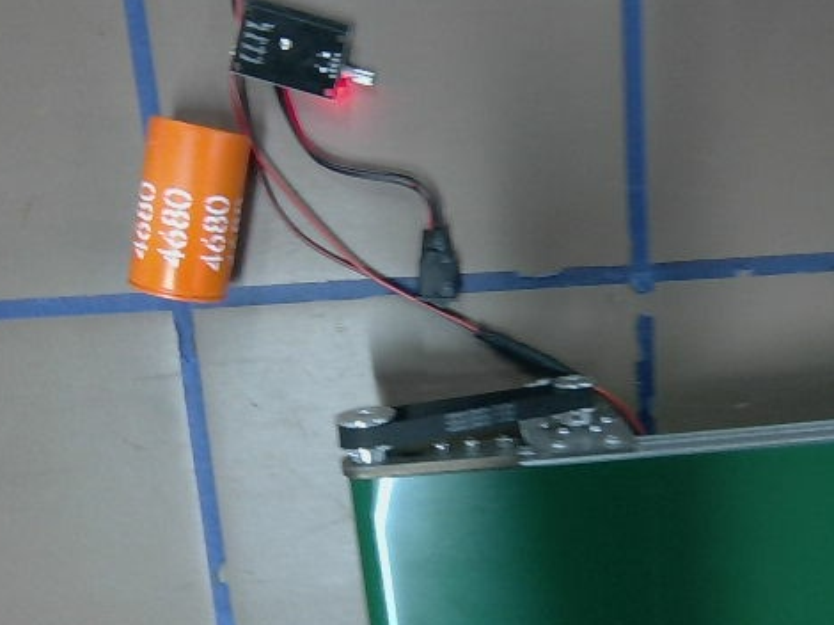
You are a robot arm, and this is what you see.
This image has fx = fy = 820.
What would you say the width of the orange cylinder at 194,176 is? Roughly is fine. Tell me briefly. 0.04 m, roughly.
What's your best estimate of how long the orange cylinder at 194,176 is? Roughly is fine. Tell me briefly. I'd guess 0.08 m.
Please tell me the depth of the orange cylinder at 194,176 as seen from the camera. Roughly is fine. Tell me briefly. Depth: 0.36 m.
